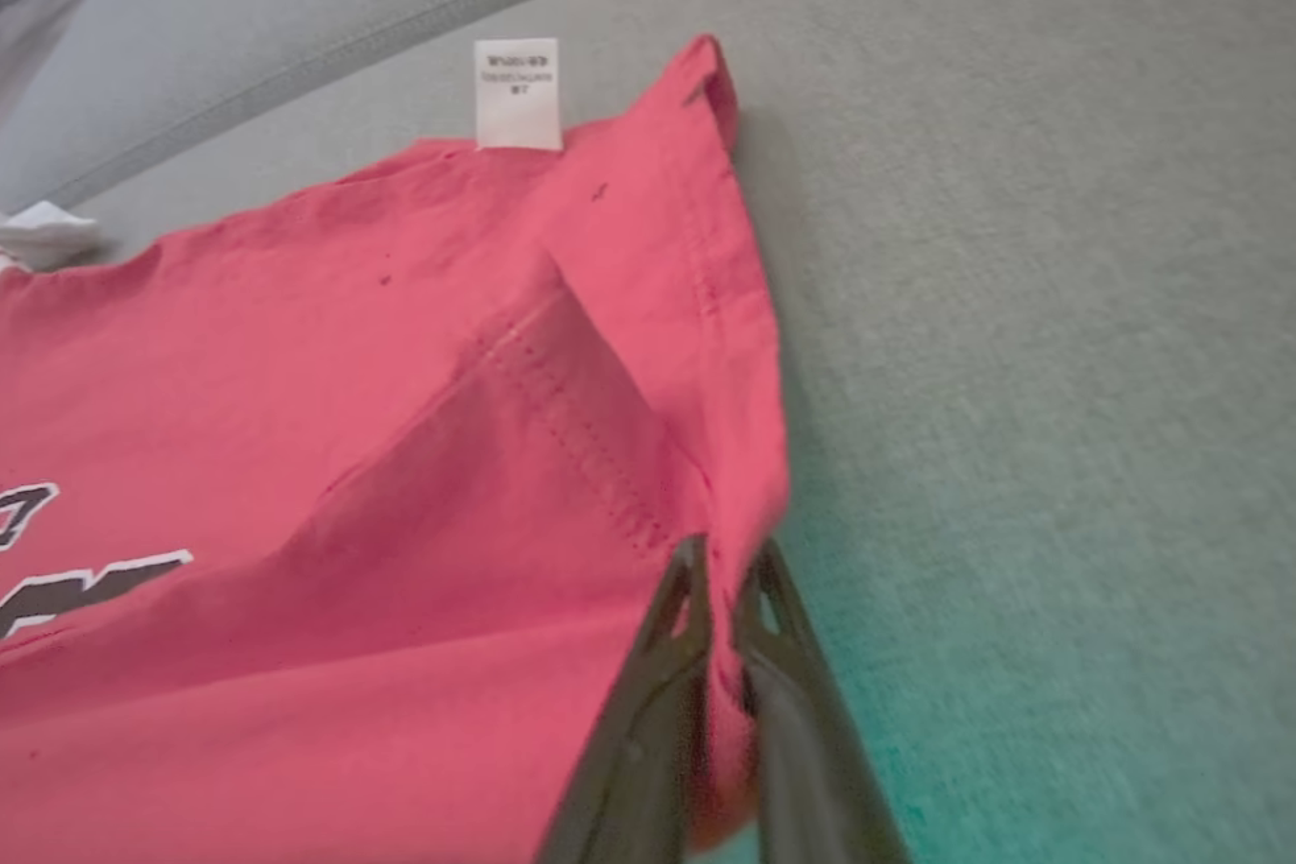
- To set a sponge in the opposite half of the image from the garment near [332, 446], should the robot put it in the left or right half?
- right
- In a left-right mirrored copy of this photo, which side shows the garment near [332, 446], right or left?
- right
